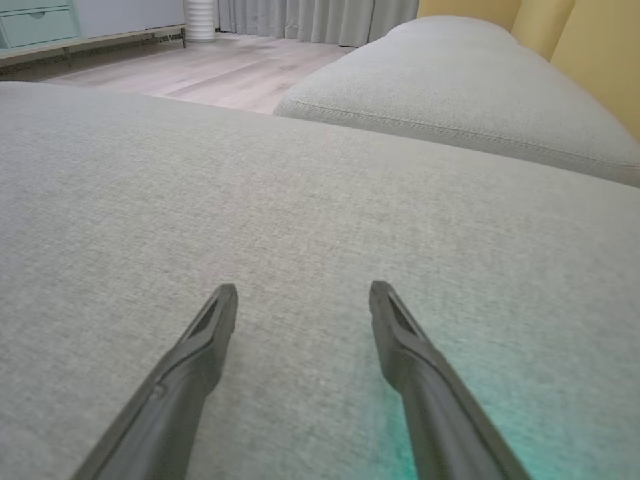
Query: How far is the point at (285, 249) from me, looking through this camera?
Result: The depth is 138 mm.
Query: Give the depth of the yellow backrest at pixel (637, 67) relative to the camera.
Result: The yellow backrest at pixel (637, 67) sits about 630 mm away.
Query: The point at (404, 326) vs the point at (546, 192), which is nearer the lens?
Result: The point at (404, 326) is closest.
